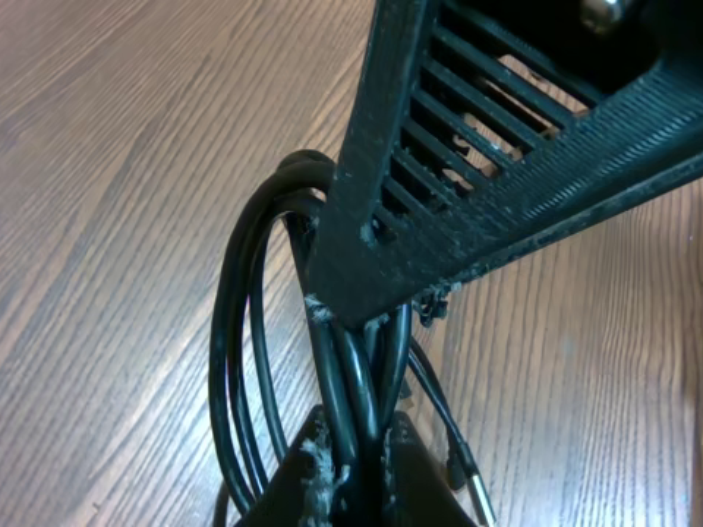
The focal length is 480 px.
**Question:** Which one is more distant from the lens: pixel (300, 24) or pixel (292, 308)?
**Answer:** The farther one is pixel (300, 24).

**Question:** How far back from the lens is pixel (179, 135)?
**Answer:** That's 40.3 centimetres.

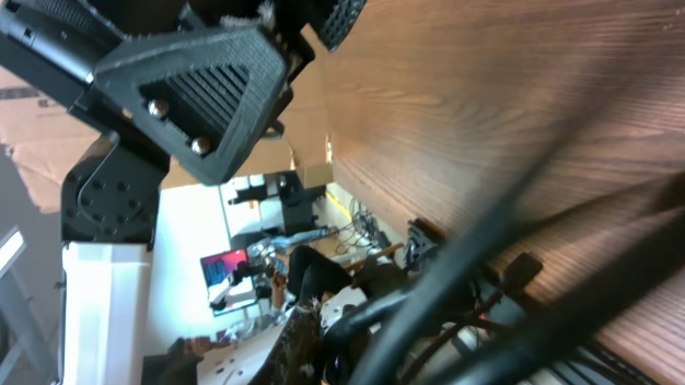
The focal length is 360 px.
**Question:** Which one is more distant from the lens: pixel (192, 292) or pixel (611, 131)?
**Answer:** The farther one is pixel (192, 292).

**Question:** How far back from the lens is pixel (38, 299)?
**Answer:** That's 310.7 centimetres.

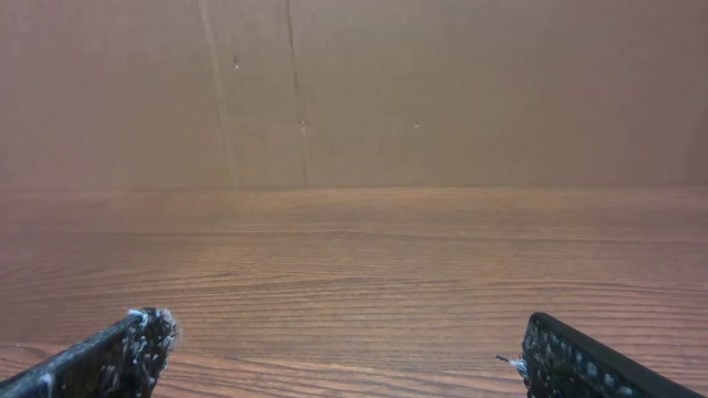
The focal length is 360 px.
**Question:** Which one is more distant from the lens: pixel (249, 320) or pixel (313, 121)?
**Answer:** The farther one is pixel (313, 121).

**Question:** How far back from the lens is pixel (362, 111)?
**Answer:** That's 59.1 centimetres.

